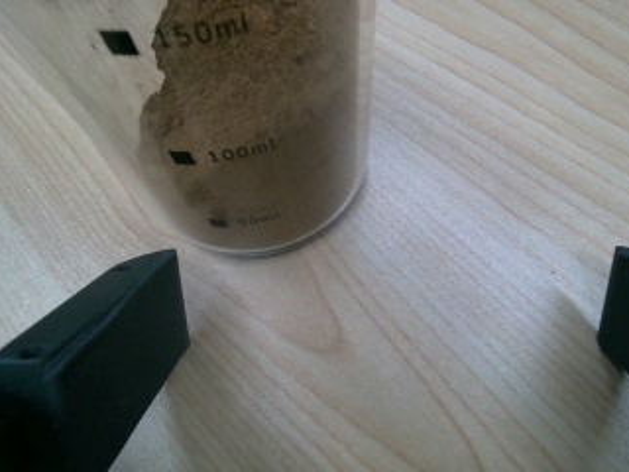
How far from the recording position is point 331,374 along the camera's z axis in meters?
0.096

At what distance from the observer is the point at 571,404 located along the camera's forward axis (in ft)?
0.293

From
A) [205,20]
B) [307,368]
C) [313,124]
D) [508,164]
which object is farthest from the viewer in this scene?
[508,164]

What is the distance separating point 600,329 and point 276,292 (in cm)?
7.6

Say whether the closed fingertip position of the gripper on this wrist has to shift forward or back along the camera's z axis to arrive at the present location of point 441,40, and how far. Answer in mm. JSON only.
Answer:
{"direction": "forward", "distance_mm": 28}

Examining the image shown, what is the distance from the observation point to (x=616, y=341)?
3.08 inches

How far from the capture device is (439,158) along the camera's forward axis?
11.9 cm

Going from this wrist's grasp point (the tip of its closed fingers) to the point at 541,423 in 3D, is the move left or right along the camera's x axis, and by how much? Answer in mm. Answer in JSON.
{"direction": "right", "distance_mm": 31}

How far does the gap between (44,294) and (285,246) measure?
0.195 feet

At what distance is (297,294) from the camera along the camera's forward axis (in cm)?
10.4

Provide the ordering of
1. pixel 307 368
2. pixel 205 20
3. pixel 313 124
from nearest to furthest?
pixel 205 20
pixel 313 124
pixel 307 368

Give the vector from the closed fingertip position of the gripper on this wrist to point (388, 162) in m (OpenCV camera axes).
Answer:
(0.002, -0.029, 0.009)

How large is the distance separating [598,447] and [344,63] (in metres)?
0.093

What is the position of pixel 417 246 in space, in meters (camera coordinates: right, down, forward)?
(0.027, 0.003, 0.108)

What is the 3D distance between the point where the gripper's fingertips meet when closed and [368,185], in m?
0.023

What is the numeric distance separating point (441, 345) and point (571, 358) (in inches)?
1.18

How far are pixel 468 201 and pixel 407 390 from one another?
5.2 cm

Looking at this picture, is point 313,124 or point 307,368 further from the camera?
point 307,368

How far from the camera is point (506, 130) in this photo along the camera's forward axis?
122 mm

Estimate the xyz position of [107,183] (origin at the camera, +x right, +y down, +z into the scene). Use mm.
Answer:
(-56, -14, 122)

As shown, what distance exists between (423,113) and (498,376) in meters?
0.077

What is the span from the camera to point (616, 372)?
91 mm

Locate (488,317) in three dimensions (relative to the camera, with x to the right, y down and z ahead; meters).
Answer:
(0.042, 0.020, 0.099)

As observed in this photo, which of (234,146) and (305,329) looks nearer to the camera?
(234,146)

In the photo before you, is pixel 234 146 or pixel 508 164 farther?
pixel 508 164

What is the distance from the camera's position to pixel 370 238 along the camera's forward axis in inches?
4.31

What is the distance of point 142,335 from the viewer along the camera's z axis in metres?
0.071
